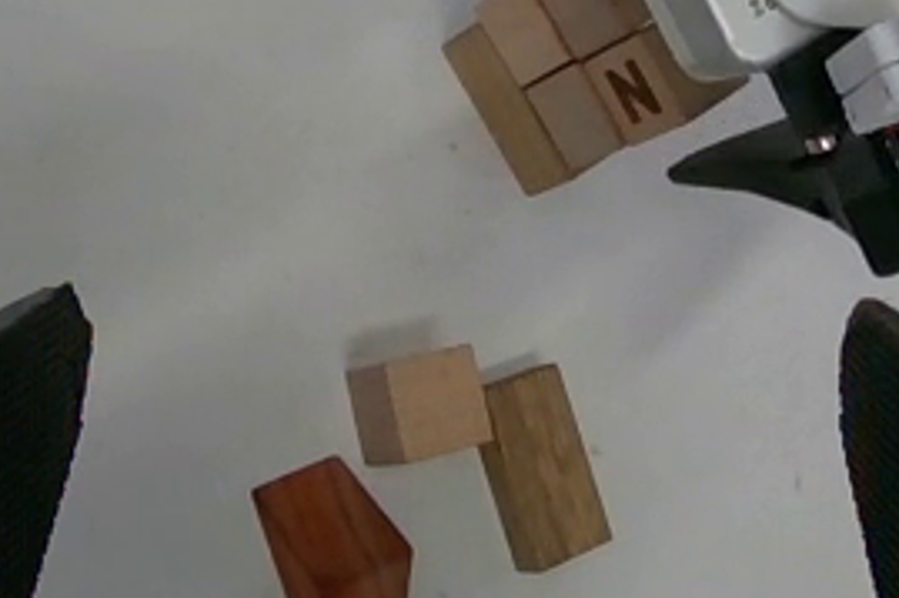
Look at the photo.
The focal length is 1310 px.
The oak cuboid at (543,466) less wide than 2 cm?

no

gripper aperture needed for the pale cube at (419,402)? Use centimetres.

about 4 cm

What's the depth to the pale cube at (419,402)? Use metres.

about 0.38 m

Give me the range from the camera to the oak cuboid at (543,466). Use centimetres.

about 41 cm

